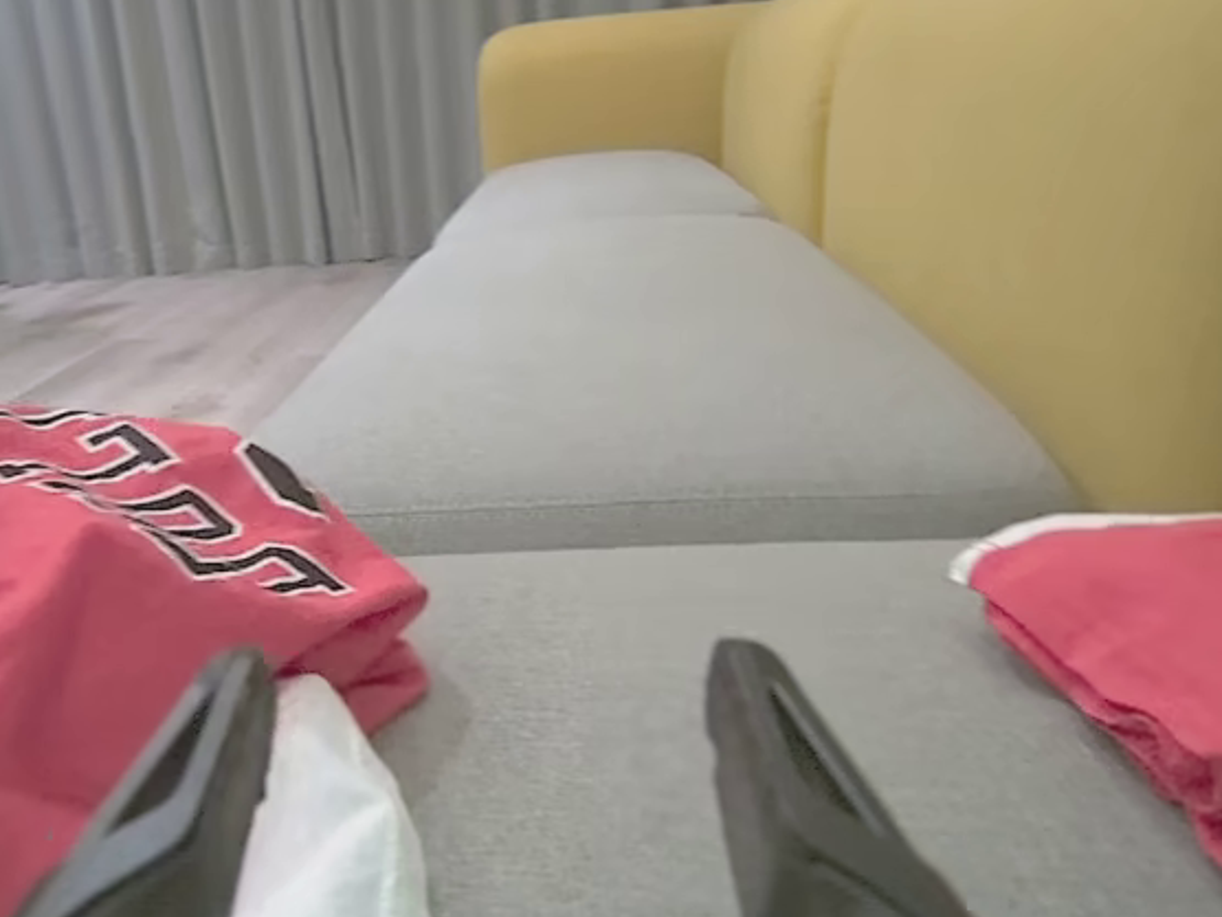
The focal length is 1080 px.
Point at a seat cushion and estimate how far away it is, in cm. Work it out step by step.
Position in the image: (616, 381)
Opposite edges: (298, 392), (962, 371)
Size in the image = sqrt((962 - 298)^2 + (392 - 371)^2) = 664 px
True size ≈ 49.1 cm
Distance from the camera = focal length * true size / size in the image = 1080 * 49.1 / 664 = 79.9 cm
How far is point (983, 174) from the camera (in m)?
0.878
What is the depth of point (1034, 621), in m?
0.337
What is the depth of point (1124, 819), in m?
0.280
